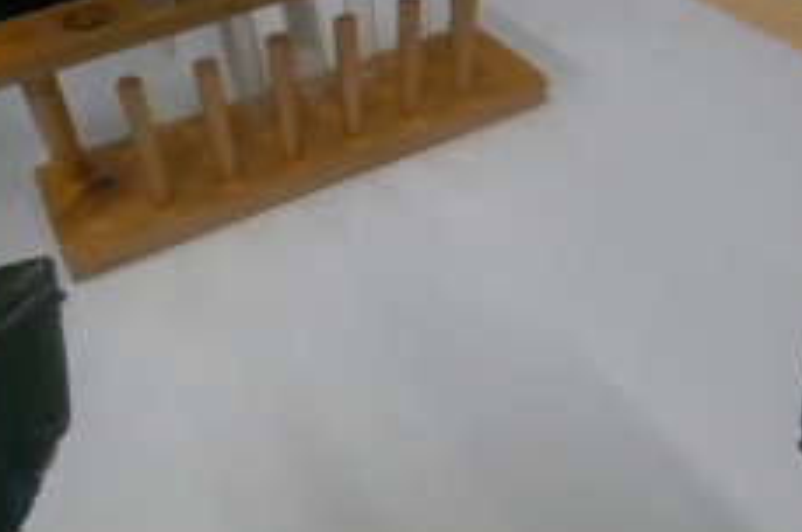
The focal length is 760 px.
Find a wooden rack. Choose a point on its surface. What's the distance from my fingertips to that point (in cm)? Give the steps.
Where the fingertips would meet: at (416, 288), depth ≈ 11.2 cm
Wooden rack: at (138, 194), depth ≈ 32.9 cm
Ahead = object depth - fingertip depth = 32.9 - 11.2 = 21.7 cm
Right of the fingertips ≈ -10.3 cm
Down from the fingertips ≈ -2.8 cm
Distance = sqrt(ahead^2 + right^2 + down^2) = sqrt(21.7^2 + (-10.3)^2 + (-2.8)^2) = 24.2 cm
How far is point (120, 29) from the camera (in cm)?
29.0
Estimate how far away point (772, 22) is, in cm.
46.3
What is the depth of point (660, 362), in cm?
26.7
